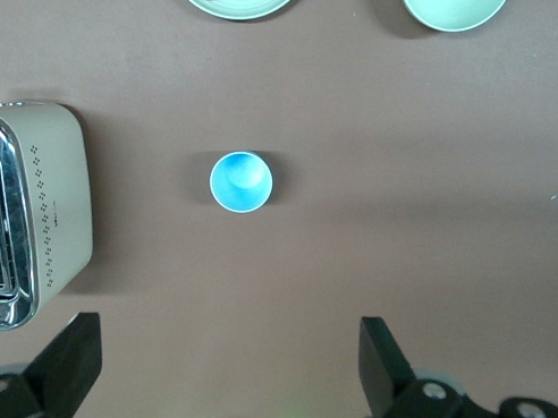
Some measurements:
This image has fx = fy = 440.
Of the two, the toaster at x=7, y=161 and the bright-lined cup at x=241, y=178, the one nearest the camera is the toaster.
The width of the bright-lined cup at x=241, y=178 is 8.2 cm.
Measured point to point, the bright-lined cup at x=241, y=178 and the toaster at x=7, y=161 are 28.7 cm apart.
